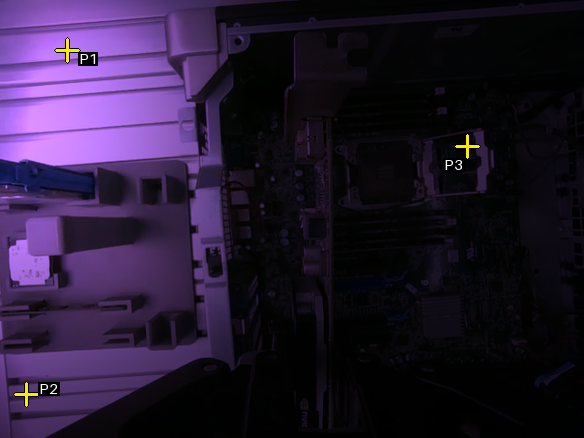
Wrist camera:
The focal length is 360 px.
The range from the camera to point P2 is 41.6 centimeters.
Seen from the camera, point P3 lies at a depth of 38.4 centimeters.
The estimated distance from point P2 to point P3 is 57.5 centimeters.
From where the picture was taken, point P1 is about 40.4 centimeters away.
